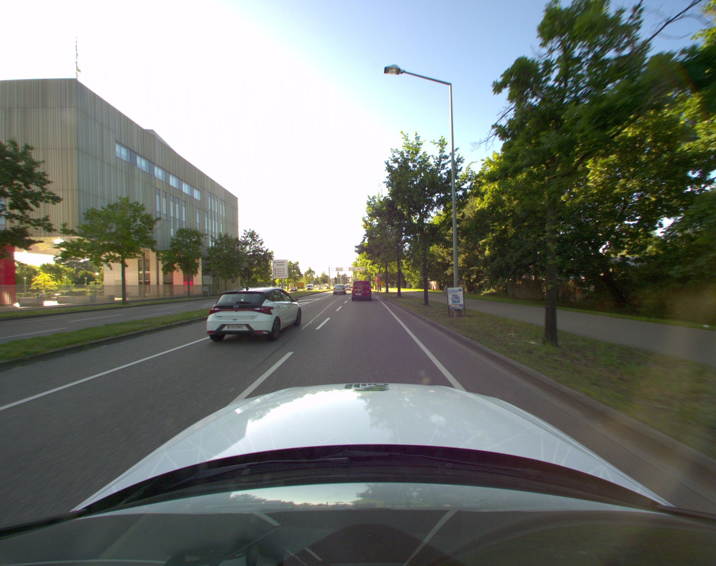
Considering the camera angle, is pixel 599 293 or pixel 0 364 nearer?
pixel 0 364

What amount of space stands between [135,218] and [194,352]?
26698mm

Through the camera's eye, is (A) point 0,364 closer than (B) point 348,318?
Yes

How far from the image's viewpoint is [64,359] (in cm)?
553

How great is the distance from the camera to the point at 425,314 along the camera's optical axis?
11186mm

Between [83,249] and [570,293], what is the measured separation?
38261mm

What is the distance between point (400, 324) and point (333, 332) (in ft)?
8.63

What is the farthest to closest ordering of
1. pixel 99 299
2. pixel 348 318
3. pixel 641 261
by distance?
pixel 99 299, pixel 641 261, pixel 348 318

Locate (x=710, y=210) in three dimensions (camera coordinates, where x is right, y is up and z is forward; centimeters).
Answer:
(891, 180, 687)

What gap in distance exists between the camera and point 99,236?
2459cm

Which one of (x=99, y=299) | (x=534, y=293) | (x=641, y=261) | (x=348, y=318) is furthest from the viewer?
(x=99, y=299)

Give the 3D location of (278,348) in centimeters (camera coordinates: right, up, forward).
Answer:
(-203, -157, 640)

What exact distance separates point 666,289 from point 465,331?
34.2 ft

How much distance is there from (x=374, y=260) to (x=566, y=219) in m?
33.0

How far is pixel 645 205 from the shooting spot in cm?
1168

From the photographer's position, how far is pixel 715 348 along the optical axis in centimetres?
498

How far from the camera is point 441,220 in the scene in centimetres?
1557

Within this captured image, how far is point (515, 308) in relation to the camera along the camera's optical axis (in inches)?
486

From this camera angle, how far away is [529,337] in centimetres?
658

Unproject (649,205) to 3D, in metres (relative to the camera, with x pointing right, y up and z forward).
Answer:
(13.30, 3.48, 12.44)

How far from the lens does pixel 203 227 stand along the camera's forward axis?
5096cm

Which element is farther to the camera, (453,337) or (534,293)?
(534,293)

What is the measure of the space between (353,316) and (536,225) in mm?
10241
